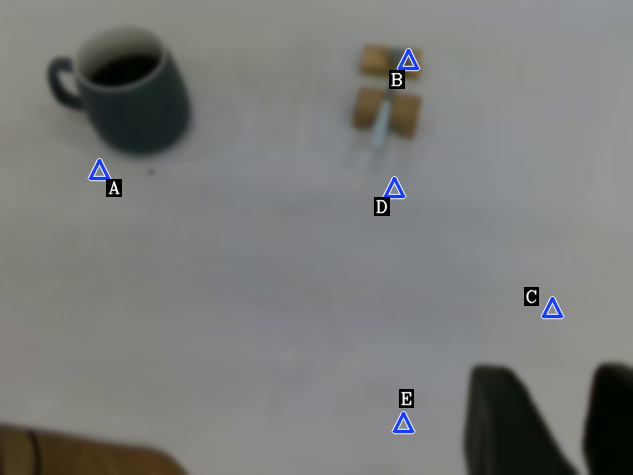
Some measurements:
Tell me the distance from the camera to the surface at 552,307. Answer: 50.1 cm
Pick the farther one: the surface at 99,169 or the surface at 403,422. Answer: the surface at 99,169
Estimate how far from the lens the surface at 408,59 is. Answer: 62.4 cm
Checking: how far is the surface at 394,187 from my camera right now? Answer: 55.7 cm
